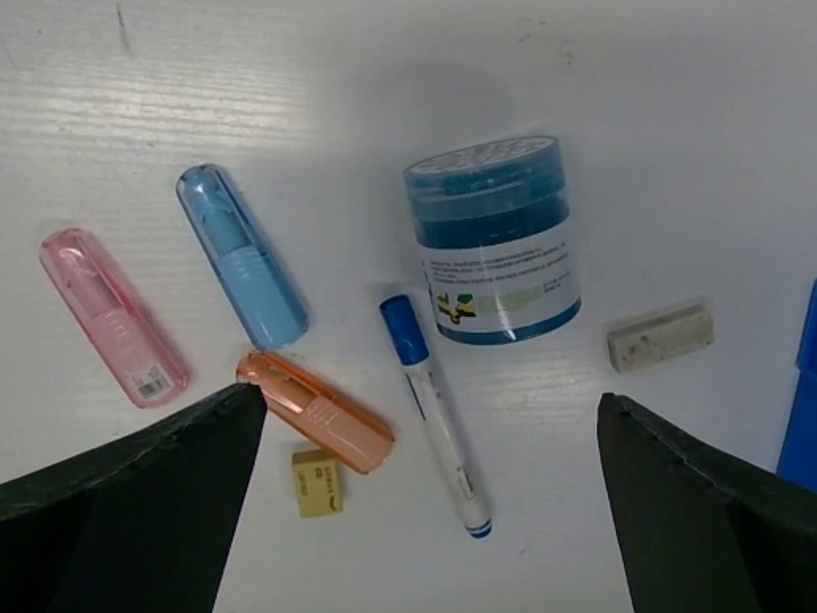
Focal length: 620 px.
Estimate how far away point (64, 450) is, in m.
0.29
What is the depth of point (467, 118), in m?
0.28
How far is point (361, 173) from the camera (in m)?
0.28
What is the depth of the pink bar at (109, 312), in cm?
25.9
